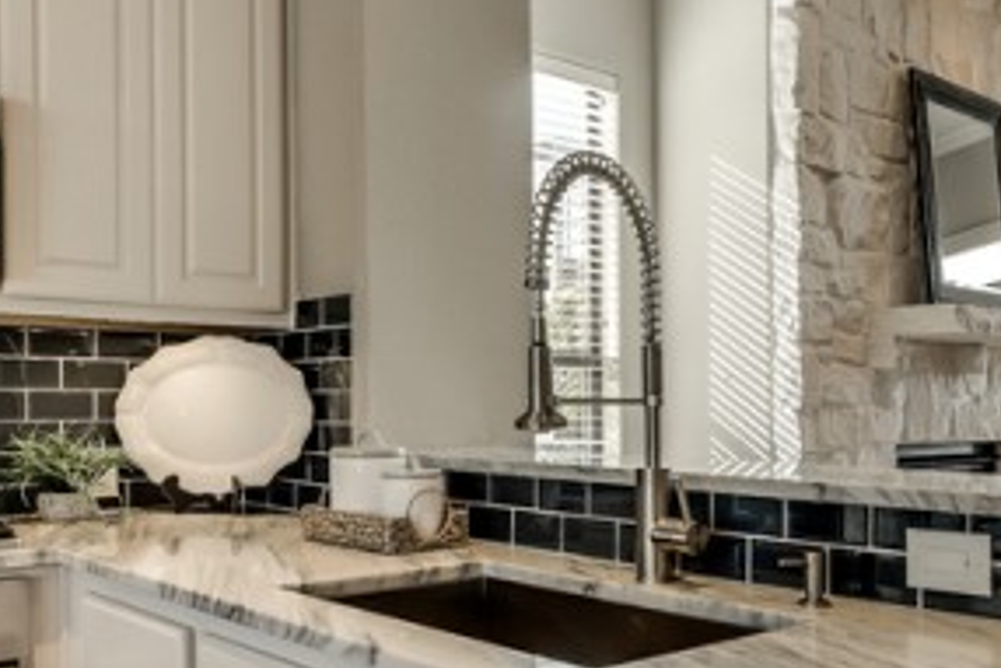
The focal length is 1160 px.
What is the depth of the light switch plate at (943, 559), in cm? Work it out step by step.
Opposite edges: (904, 563), (992, 563)
Actual size ≈ 10.6 cm
Apparent size = 992 − 904 = 88 px
Depth = focal length × actual size / apparent size = 1160 × 10.6 / 88 = 139.7 cm
